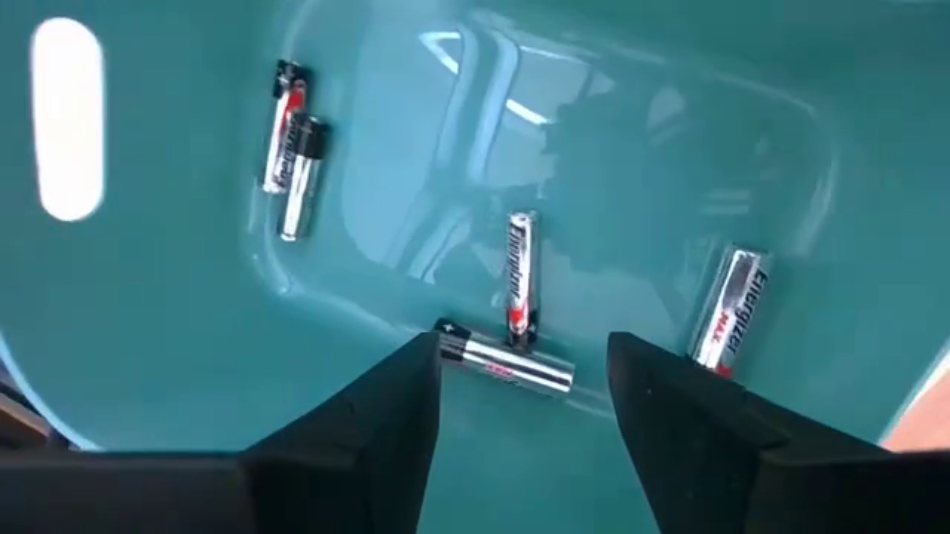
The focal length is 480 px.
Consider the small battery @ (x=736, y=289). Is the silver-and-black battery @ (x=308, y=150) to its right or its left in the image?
left
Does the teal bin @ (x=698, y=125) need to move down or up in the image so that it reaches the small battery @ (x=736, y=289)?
down
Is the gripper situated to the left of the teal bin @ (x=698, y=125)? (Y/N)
Y
